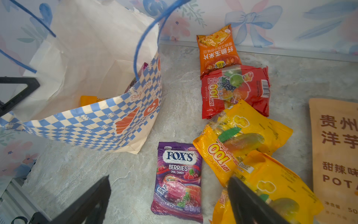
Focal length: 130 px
[request] Left or right: which way must the jaws travel to line up with the red packet at pixel (234,91)?
[reply] right
[request] Does the end effector need a leftward or rightward shift to align with the orange packet at pixel (217,51)?
[reply] right
[request] how far ahead along the gripper direction is the orange packet at pixel (217,51)
Report lengths in cm. Digits only.
[reply] 38.6
